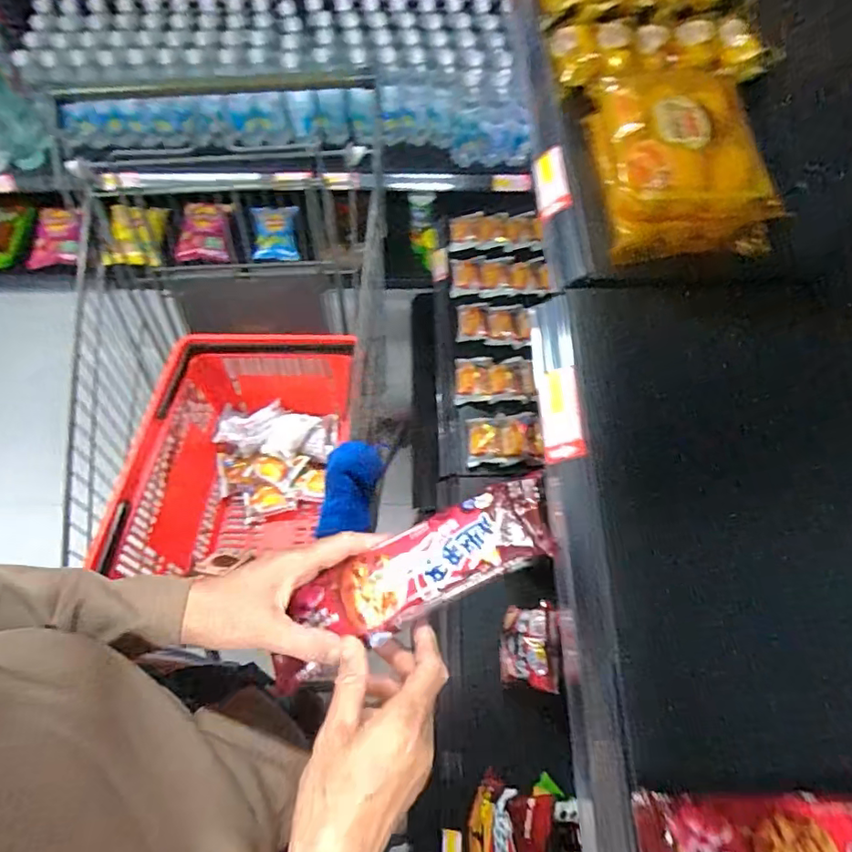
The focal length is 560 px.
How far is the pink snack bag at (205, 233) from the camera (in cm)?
163.6
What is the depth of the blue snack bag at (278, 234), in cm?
167.2
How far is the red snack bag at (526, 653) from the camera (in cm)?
89.6
